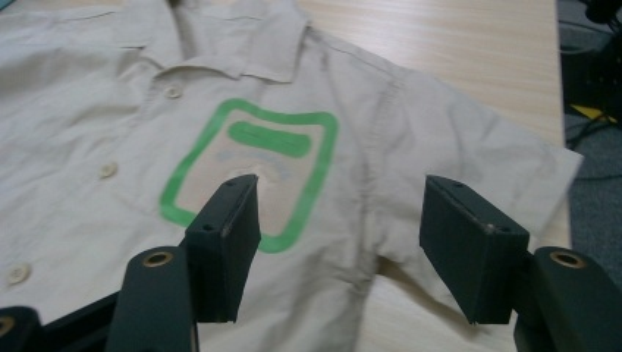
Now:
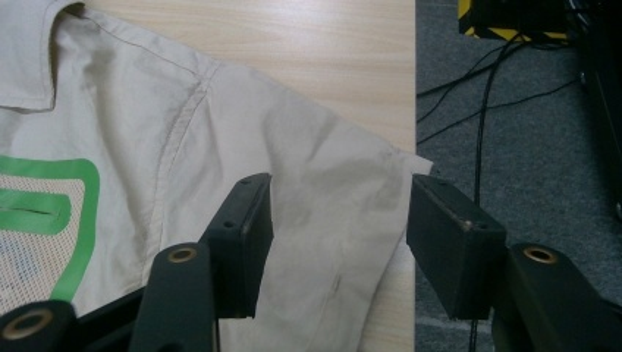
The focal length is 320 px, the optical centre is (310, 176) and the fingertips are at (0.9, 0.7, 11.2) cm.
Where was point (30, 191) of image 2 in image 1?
[277, 130]
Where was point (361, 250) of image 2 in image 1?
[527, 202]
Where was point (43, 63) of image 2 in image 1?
[292, 53]
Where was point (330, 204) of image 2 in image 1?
[497, 172]
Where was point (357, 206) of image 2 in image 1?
[519, 176]
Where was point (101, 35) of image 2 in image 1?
[322, 43]
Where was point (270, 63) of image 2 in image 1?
[445, 76]
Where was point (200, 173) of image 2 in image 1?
[401, 136]
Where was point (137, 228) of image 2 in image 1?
[363, 159]
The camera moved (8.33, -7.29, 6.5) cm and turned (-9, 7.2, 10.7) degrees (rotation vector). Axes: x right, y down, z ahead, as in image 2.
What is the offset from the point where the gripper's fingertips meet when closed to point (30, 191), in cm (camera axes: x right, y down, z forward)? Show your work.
Match in image 1: (277, 130)
Lens distortion: small
With the camera's turn undone = (277, 130) rotated by (9, -7.2, -10.7) degrees = (220, 87)
Disparity in x = 220 - 30 = 190 px
Pixels from centre = 220 - 310 = -90 px
Depth = (focal length × move right - pixels from centre × move ahead) / disparity = (320 × 8.33 - (-90) × 6.5) / 190 = (2665.6 - (-585)) / 190 = 3250.6 / 190 = 17.1 cm
Right of the camera = (x - centre x) × depth / focal length = (30 - 310) × 17.1 / 320 = -15.0 cm
Down from the camera = (y - centre y) × depth / focal length = (191 - 176) × 17.1 / 320 = 0.8 cm
From the fingertips = (right, down, depth) - fingertips = (-15.0, 0.8, 17.1) - (0.9, 0.7, 11.2) = (-15.9, 0.1, 5.9) cm
Would closing now pinch that exact spot? no
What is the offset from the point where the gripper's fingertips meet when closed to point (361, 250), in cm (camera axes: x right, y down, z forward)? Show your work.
Match in image 1: (527, 202)
Lens distortion: small
With the camera's turn undone = (527, 202) rotated by (9, -7.2, -10.7) degrees = (471, 117)
Disparity in y = 117 - 250 = -133 px
Pixels from centre = 117 - 176 = -59 px
Depth = (focal length × move down - pixels from centre × move ahead) / disparity = (320 × (-7.29) - (-59) × 6.5) / (-133) = (-2332.8 - (-383.5)) / (-133) = -1949.3 / (-133) = 14.7 cm
Right of the camera = (x - centre x) × depth / focal length = (361 - 310) × 14.7 / 320 = 2.3 cm
Down from the camera = (y - centre y) × depth / focal length = (250 - 176) × 14.7 / 320 = 3.4 cm
From the fingertips = (right, down, depth) - fingertips = (2.3, 3.4, 14.7) - (0.9, 0.7, 11.2) = (1.4, 2.7, 3.5) cm
Would closing now pinch that exact spot? no
